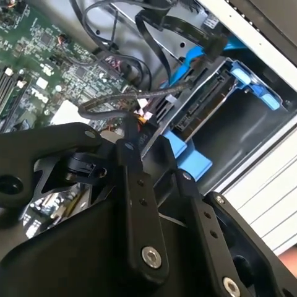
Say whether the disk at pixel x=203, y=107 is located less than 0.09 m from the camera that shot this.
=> Nope
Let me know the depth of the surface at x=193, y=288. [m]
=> 0.071 m
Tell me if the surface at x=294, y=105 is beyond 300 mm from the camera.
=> Nope
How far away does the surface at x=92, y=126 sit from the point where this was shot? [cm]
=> 35.3 cm
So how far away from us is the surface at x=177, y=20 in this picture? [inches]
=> 5.5 in
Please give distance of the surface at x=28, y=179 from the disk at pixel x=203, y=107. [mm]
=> 163 mm
